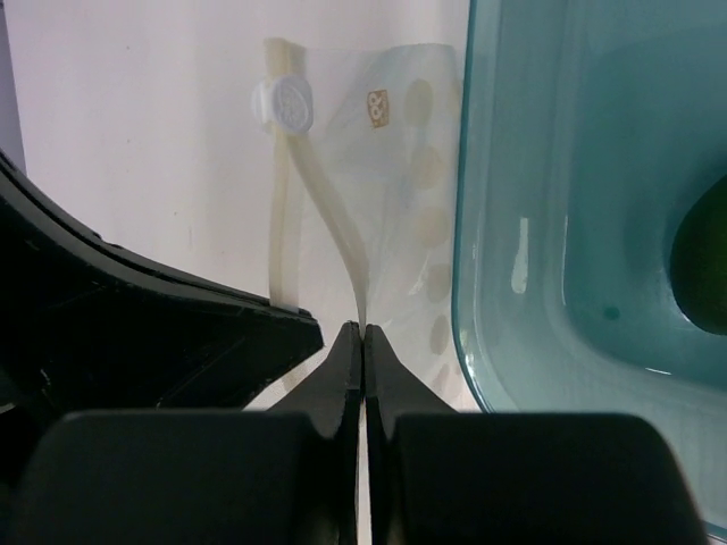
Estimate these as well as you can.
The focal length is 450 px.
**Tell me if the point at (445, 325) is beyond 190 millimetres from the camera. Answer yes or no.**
Yes.

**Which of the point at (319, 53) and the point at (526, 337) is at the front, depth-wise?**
The point at (526, 337).

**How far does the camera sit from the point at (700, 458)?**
226 millimetres.

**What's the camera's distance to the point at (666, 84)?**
217 millimetres.

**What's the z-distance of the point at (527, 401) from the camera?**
269 millimetres.

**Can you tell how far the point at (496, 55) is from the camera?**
258 millimetres.

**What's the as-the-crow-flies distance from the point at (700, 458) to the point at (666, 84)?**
190 millimetres.

